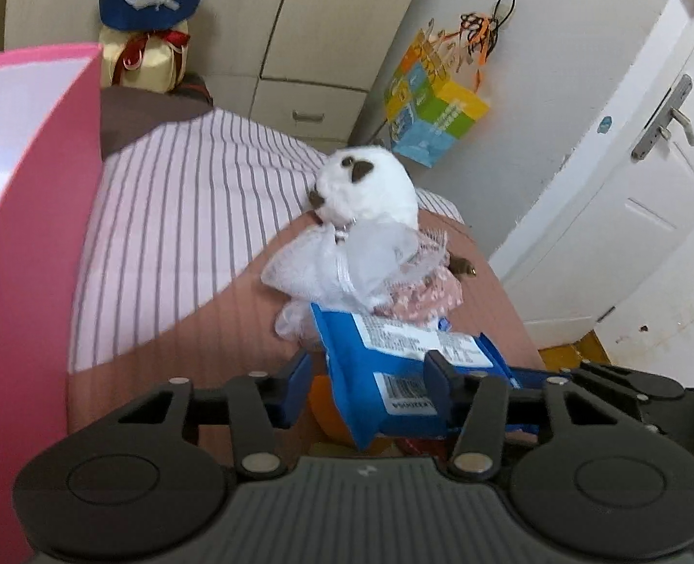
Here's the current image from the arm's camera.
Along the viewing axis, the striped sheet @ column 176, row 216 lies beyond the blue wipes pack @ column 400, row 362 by 7.8 cm.
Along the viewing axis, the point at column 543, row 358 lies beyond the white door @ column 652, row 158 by 75.2 cm.
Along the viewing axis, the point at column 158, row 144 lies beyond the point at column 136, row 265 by 7.0 cm.
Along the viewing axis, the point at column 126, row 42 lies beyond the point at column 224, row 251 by 20.4 cm.
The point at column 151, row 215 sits 22.6 cm from the camera.
